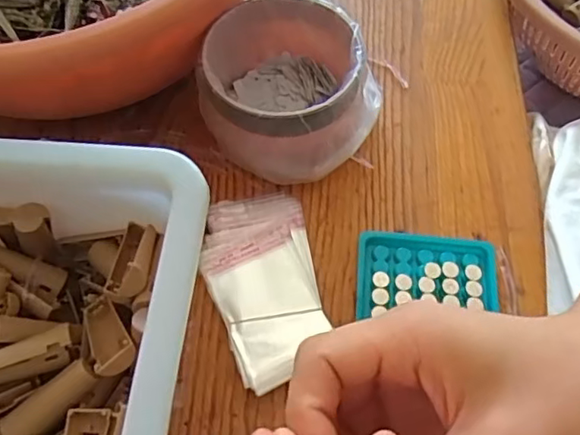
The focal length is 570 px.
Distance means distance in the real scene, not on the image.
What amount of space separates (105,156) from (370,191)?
8.13 inches

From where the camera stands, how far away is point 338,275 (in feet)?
1.345

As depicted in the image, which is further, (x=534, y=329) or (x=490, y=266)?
(x=490, y=266)

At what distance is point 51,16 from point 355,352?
1.099 feet

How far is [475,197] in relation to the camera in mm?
437

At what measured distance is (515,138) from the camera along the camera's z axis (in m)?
0.455

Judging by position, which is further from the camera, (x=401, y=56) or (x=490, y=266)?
(x=401, y=56)

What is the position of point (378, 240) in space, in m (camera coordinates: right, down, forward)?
(0.064, 0.014, 0.414)

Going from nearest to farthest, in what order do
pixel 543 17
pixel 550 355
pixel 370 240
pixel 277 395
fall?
pixel 550 355 < pixel 277 395 < pixel 370 240 < pixel 543 17

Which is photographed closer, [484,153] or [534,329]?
[534,329]

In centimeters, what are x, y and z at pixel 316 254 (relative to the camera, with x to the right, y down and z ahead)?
(2.0, 2.5, 41.8)

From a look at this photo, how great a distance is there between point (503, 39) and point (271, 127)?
10.22 inches

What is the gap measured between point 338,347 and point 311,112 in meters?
0.215

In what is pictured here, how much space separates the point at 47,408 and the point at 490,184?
0.330 meters

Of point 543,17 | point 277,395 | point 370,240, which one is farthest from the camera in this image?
point 543,17

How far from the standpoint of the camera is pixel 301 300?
15.60 inches

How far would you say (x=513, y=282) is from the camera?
0.407 metres

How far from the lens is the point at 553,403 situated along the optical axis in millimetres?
174

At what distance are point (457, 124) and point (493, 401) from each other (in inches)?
12.80

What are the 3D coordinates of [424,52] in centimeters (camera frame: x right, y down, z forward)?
(12.1, -14.8, 49.3)

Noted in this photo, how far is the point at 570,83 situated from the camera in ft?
1.694

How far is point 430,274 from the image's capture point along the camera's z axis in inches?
15.81

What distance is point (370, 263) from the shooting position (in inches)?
16.11
